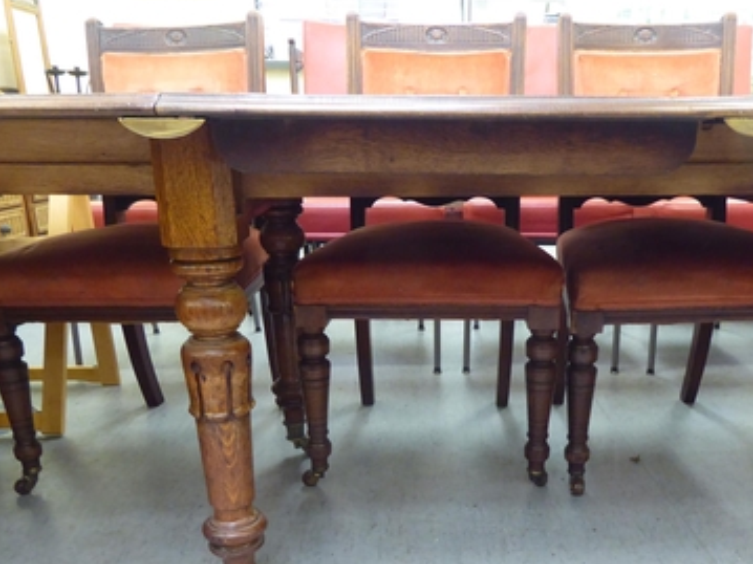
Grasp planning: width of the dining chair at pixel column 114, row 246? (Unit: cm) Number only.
39.2
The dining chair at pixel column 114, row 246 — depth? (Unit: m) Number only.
1.425
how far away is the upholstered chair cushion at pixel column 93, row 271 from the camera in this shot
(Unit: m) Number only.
1.382
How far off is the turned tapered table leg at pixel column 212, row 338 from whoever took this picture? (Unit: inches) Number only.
44.2
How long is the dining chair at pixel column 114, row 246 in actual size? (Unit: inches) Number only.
36.1
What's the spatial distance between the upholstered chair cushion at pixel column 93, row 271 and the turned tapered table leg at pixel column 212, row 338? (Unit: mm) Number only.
390
